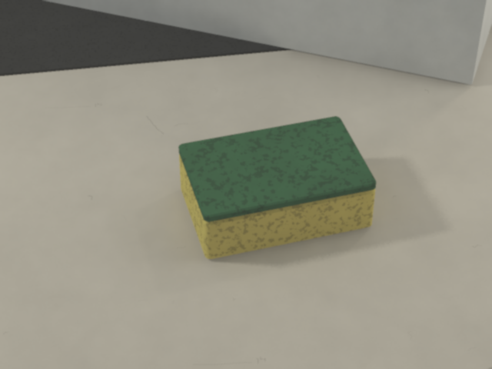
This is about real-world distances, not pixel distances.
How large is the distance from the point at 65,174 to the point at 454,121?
0.287m

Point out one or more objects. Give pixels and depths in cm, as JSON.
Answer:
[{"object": "sponge", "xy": [275, 186], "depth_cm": 67.3}]

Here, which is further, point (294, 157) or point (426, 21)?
point (426, 21)

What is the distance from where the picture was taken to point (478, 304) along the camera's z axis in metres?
0.651

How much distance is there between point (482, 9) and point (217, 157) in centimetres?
23.3

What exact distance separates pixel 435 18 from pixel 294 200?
0.214 metres

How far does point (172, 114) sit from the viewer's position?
793mm

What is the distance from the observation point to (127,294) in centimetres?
65.8

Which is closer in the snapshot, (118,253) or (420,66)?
(118,253)

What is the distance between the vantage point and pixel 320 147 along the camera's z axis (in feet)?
2.302

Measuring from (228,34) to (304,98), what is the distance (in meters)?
0.099

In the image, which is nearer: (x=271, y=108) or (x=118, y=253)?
(x=118, y=253)

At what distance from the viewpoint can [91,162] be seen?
75.3 cm

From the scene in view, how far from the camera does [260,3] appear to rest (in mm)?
835

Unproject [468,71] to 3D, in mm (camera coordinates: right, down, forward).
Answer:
(170, -86, 811)

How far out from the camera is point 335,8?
81.5 cm

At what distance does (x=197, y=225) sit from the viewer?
2.255ft

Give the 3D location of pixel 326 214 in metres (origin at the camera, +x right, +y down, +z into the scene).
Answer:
(0.051, 0.019, 0.681)
